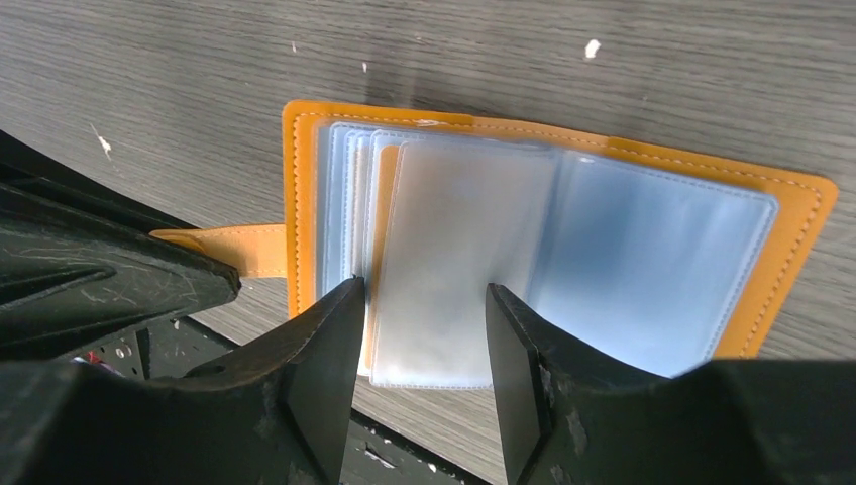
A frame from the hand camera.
(1) How far does the tan-orange bifold card holder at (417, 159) lie from the point of view of this shot (inches)? Roughly is fine.
Solution: 5
